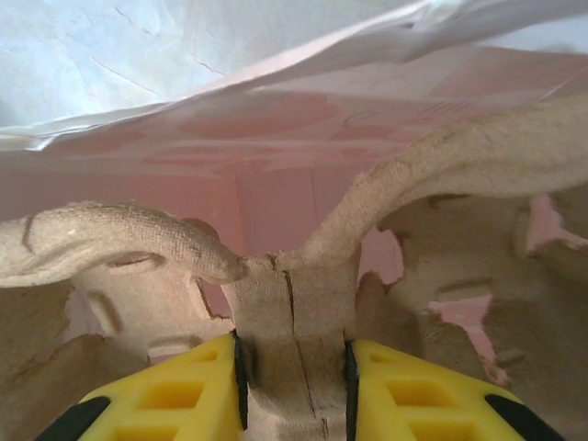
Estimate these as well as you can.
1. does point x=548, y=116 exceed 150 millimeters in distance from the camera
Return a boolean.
False
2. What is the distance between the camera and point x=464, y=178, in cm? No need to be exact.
9 centimeters
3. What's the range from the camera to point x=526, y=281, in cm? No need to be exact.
12 centimeters
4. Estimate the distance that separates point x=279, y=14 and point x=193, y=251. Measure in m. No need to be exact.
0.30 meters
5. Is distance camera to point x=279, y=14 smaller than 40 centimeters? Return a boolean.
True
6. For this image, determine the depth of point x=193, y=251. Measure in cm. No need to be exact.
8 centimeters
